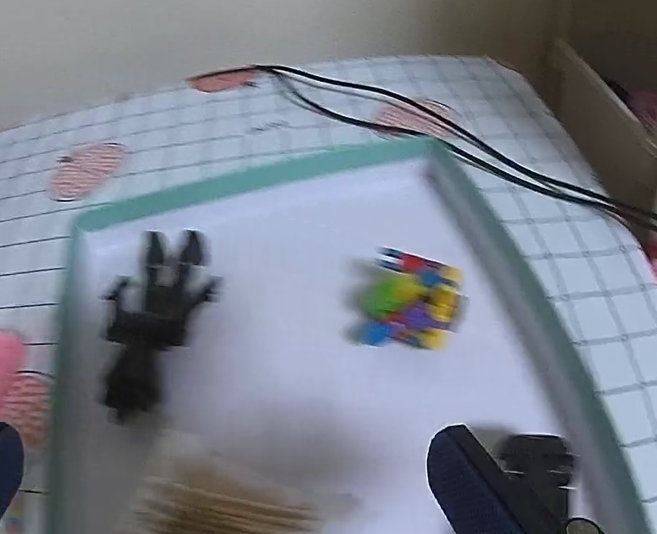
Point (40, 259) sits 28.3 centimeters from the camera.
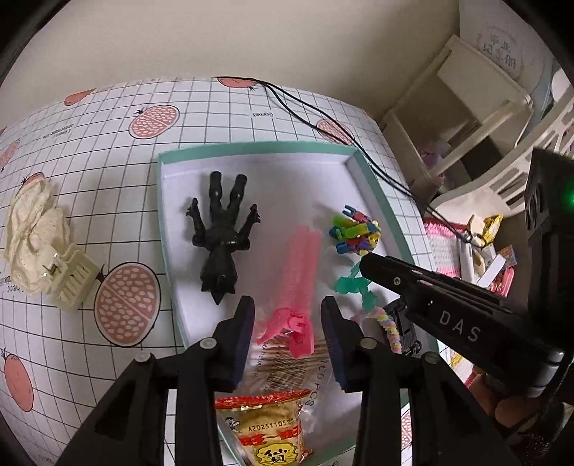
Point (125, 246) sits 15.2 centimeters from the camera.
